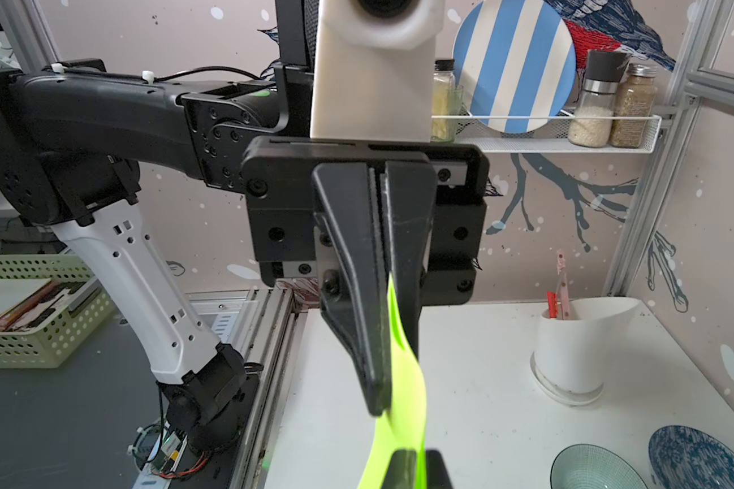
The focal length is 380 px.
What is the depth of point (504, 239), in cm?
80.7
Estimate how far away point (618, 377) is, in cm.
64.4
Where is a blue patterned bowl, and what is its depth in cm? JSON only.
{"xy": [707, 485], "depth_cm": 49.0}
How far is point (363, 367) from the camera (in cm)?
10.9
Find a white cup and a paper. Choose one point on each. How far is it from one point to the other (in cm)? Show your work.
White cup: at (579, 341), depth ~ 53.3 cm
Paper: at (402, 423), depth ~ 8.9 cm
Offset in the image plane ~ 24.8 cm
Depth offset = 53.3 - 8.9 = 44.4 cm
Distance = sqrt(offset in the image plane**2 + depth offset**2) = sqrt(24.8**2 + 44.4**2) = 50.9 cm
